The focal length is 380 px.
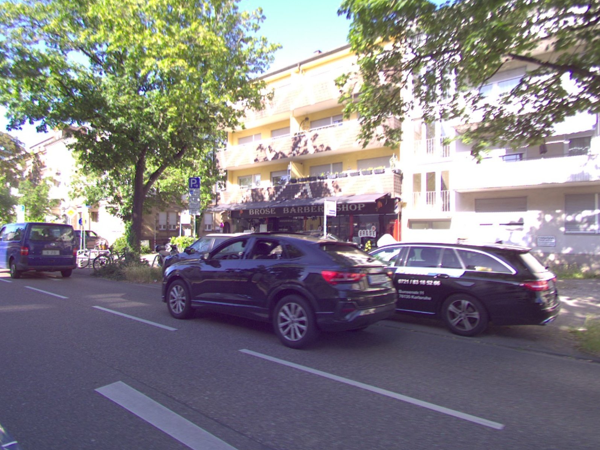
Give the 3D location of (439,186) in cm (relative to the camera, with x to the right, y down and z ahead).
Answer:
(820, -223, 2268)

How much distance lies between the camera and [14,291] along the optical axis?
906 cm

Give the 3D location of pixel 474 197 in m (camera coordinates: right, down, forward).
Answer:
(7.89, -1.20, 17.55)

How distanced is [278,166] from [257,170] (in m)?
1.99

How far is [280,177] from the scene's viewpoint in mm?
26060

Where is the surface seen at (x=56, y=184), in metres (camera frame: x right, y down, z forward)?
(-30.98, -5.03, 46.10)

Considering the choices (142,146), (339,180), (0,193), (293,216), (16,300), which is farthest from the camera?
(0,193)

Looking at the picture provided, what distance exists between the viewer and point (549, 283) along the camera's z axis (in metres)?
5.65

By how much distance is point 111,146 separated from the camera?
12404 mm

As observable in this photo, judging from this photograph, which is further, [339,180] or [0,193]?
[0,193]

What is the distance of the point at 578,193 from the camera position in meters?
15.4

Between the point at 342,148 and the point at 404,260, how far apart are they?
16408 millimetres

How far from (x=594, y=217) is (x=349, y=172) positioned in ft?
34.8

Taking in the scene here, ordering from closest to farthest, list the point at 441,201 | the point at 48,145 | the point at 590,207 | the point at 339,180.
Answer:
the point at 590,207 → the point at 441,201 → the point at 339,180 → the point at 48,145

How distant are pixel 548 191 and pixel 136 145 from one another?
16225mm

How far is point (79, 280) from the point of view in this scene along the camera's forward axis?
12403 millimetres

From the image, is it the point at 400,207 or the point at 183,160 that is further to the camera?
the point at 400,207

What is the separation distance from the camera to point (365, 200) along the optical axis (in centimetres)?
1734

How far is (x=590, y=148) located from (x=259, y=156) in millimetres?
16257

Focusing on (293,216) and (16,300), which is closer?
(16,300)

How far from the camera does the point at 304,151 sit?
70.7 ft

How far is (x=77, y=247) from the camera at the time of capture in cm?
1277

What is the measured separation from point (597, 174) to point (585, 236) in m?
2.56
